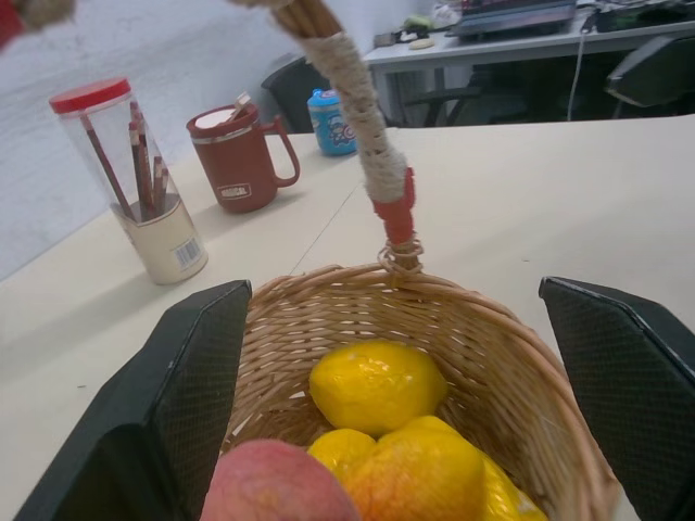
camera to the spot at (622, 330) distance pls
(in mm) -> It's 74 mm away.
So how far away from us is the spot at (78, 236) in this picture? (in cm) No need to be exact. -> The camera is 60 cm from the spot at (78, 236).
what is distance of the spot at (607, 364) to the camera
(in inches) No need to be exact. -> The camera is 3 in from the spot at (607, 364).
